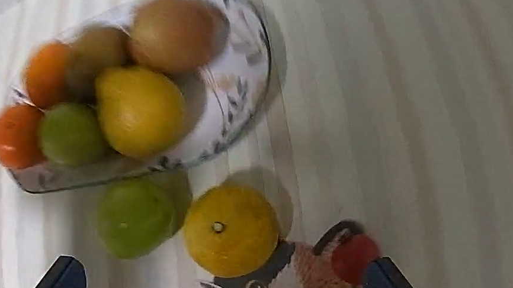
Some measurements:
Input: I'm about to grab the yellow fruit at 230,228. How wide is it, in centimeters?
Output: 5.7
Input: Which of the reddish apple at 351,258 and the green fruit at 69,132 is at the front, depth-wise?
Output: reddish apple
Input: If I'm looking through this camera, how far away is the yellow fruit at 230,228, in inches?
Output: 8.0
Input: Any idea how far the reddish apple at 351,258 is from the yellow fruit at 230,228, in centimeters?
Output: 8.6
